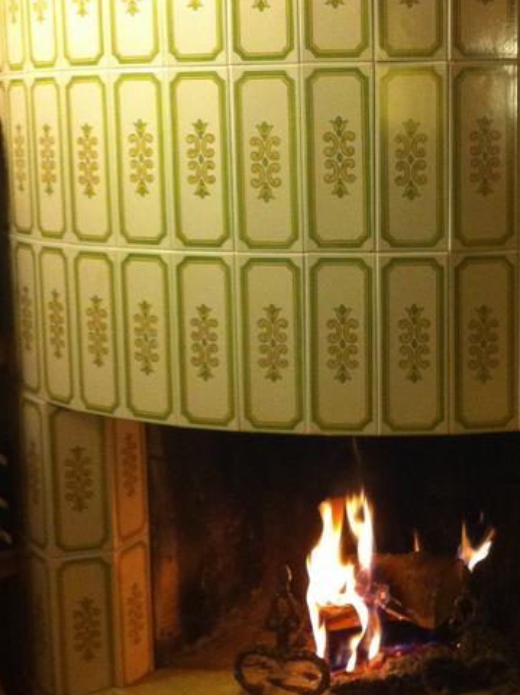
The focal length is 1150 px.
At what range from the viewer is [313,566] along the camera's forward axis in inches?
83.3

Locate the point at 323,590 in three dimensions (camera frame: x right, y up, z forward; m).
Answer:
(0.12, -0.44, 2.11)

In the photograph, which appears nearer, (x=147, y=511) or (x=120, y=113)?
(x=120, y=113)

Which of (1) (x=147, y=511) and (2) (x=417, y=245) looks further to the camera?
(1) (x=147, y=511)

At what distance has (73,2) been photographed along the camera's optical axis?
5.67ft

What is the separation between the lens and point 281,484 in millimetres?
2160

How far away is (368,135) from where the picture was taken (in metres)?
1.58

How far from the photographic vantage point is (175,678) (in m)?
2.10

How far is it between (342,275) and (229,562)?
2.60ft

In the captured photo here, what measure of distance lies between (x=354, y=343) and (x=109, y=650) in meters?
0.76

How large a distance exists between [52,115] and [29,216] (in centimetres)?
18

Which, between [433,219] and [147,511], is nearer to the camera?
[433,219]

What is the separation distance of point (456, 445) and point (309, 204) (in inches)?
26.1

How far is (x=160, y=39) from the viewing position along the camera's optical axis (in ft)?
5.43

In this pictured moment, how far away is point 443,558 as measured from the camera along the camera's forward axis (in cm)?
210

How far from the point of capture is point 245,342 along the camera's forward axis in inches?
66.8

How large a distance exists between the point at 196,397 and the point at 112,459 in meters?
0.31

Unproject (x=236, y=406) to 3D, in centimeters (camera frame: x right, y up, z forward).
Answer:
(-3, -9, 172)

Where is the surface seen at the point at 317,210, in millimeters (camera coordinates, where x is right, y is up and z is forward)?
(82, 193, 1616)

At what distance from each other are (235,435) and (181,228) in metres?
0.55

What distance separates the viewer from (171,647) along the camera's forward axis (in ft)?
7.15
